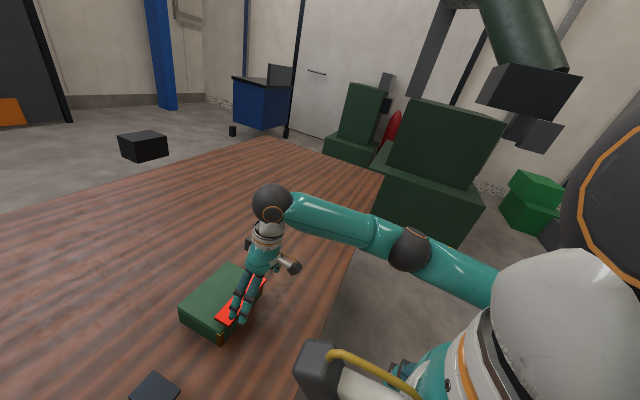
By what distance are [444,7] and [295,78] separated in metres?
3.258

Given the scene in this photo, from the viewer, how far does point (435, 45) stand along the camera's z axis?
2.196m

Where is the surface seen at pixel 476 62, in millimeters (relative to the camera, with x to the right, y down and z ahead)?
(2528, -2221, 3671)

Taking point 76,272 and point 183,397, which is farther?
point 76,272

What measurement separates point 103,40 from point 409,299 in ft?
18.982

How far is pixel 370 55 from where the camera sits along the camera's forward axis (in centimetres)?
410.0

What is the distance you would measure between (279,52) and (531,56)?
186.04 inches

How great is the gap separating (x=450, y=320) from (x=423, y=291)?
0.888 feet

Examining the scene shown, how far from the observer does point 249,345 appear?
522mm

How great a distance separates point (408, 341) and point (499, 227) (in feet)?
8.912

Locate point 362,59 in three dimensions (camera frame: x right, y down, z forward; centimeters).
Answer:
(78.0, -257.9, 417.2)

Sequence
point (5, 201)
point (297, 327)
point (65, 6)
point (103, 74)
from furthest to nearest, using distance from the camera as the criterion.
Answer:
point (103, 74) > point (65, 6) > point (5, 201) > point (297, 327)

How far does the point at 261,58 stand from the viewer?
4.934 m

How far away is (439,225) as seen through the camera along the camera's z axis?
244.9 cm

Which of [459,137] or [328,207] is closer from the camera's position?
[328,207]

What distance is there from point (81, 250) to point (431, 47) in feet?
9.398

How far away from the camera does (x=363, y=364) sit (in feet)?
0.306

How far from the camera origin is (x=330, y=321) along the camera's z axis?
1545mm

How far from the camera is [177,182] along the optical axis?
3.331 ft

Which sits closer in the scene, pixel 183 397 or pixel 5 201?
pixel 183 397

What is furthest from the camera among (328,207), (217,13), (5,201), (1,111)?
(217,13)

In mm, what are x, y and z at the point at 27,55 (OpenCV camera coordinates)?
(-3487, -1723, 2709)

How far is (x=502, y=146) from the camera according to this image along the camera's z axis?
3998mm
